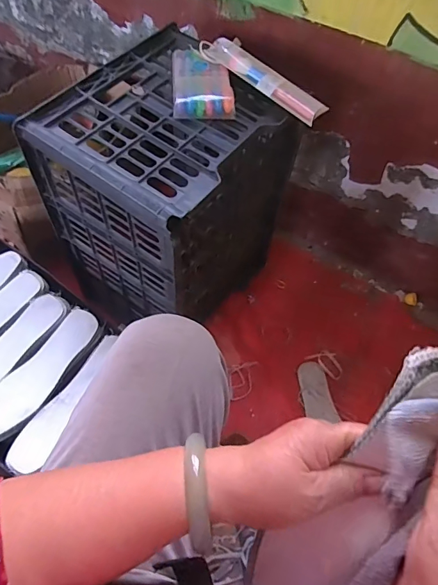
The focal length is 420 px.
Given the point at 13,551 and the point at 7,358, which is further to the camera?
the point at 7,358

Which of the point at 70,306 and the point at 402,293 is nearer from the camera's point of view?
the point at 70,306

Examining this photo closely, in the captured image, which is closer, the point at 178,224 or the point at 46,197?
the point at 178,224

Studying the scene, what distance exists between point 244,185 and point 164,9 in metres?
0.402

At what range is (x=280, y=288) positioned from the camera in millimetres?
1008

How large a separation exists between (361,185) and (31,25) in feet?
2.773

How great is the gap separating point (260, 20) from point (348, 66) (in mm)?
168

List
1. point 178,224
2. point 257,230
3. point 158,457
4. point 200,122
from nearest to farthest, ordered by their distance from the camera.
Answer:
1. point 158,457
2. point 178,224
3. point 200,122
4. point 257,230

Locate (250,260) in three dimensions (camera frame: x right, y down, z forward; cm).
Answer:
(7.1, -7.1, 94.3)

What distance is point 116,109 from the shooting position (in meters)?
0.598

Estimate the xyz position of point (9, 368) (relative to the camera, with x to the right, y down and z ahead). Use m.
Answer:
(-0.335, 0.122, 0.679)

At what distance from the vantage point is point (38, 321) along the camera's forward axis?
0.714 metres

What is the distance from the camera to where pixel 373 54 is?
678mm

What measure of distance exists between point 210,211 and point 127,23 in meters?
0.514

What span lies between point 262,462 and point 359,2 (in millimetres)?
678

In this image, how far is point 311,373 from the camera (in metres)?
0.905

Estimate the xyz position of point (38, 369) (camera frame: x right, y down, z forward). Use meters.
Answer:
(-0.288, 0.123, 0.675)

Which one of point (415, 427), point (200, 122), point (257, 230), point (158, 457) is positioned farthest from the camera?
point (257, 230)

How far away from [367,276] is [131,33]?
0.762 metres

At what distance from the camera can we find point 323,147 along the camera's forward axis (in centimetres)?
86.4

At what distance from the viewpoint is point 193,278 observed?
2.334ft

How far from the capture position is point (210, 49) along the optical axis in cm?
63.1

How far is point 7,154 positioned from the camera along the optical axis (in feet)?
3.009
